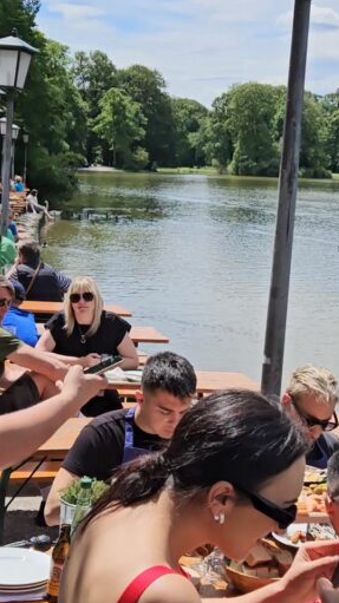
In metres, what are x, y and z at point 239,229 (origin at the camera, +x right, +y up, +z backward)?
(2.88, 2.95, -36.44)

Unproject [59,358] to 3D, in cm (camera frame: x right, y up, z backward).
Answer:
(-37, -19, -296)

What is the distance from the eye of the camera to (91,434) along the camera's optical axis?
396 centimetres

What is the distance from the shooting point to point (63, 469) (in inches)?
158

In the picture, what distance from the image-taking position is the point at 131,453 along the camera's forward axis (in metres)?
3.92

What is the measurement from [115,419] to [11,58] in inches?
306

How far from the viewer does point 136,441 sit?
3.96 m

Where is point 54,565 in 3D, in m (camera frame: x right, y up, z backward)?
(-0.39, -0.89, -2.94)

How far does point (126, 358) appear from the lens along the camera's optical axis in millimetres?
6582

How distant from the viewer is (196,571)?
3262mm

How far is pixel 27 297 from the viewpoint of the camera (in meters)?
10.5

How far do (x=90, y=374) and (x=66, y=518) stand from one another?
83 centimetres

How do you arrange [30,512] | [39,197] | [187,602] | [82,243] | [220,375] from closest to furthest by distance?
[187,602], [30,512], [220,375], [82,243], [39,197]

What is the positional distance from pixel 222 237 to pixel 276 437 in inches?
1236

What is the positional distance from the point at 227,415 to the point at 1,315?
4041mm

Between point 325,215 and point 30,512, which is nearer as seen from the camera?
point 30,512

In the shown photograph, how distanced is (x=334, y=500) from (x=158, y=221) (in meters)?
36.3

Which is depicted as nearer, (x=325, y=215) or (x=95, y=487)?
(x=95, y=487)

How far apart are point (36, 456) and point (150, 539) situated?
13.0ft

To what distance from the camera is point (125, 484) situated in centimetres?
159

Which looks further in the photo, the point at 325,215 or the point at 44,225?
the point at 325,215

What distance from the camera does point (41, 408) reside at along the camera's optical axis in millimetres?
2052

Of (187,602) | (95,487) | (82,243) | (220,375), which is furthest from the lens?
(82,243)
